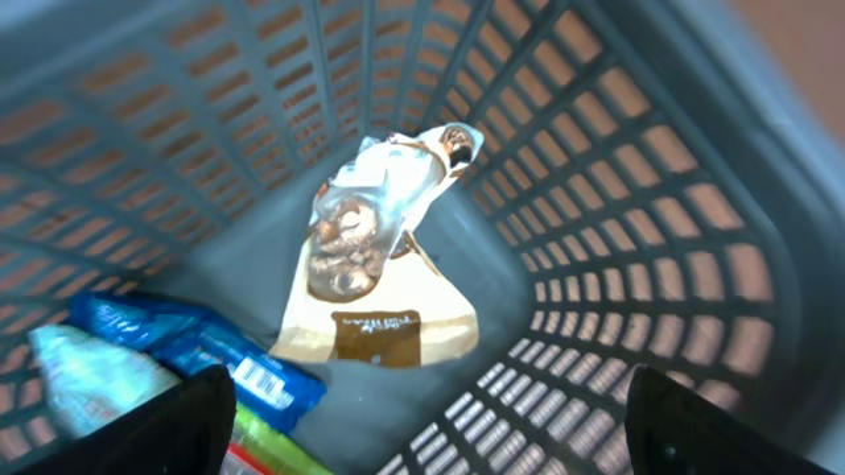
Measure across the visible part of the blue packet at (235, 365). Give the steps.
Real span ≈ 17.4 cm
Edge pixels: (94, 293), (313, 405)
Span in pixels = √((313 - 94)² + (405 - 293)²) = 246 px
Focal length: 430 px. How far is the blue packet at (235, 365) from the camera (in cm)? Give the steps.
Depth = focal length × real span / span in pixels = 430 × 17.4 / 246 = 30.4 cm
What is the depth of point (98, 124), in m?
0.184
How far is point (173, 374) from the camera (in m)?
0.295
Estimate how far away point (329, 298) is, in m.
0.303
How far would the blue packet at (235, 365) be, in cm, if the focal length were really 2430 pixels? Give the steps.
Depth = focal length × real span / span in pixels = 2430 × 17.4 / 246 = 171.9 cm
